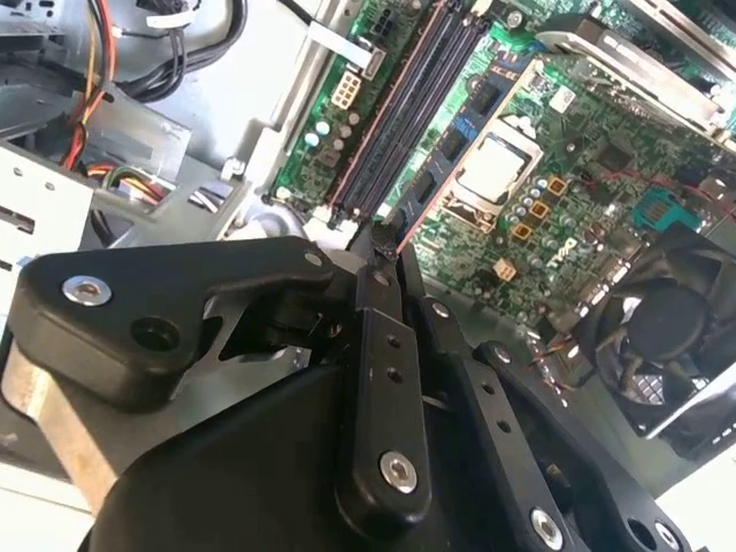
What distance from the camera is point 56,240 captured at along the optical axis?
162 millimetres

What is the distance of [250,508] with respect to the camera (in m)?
0.06

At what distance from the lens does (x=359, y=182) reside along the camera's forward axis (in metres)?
0.29

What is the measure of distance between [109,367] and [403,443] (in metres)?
0.04

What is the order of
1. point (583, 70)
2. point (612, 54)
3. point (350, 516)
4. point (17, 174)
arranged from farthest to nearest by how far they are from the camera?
point (583, 70) → point (612, 54) → point (17, 174) → point (350, 516)

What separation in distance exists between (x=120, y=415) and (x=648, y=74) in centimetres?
24.5

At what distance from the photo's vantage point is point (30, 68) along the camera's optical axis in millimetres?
241

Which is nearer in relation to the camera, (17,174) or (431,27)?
(17,174)

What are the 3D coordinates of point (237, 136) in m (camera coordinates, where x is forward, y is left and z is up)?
(0.303, 0.086, 0.093)

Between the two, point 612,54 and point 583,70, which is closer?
point 612,54

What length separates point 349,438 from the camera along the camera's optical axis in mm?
67

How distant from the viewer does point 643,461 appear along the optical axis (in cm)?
23.8

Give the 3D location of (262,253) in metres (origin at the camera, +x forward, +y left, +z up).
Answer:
(0.104, 0.024, 0.005)

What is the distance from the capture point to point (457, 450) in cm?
8.1

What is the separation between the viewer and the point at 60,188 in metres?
0.15

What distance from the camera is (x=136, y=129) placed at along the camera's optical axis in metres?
0.24

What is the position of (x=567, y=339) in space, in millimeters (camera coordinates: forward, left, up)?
(325, -144, -47)

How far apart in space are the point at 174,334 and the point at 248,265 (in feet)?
0.09

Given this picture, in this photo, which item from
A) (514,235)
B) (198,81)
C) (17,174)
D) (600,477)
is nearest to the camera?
(600,477)

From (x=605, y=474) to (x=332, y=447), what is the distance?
0.175ft

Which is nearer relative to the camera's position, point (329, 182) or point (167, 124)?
point (167, 124)

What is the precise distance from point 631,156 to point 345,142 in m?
0.19

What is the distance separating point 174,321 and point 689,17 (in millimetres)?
315
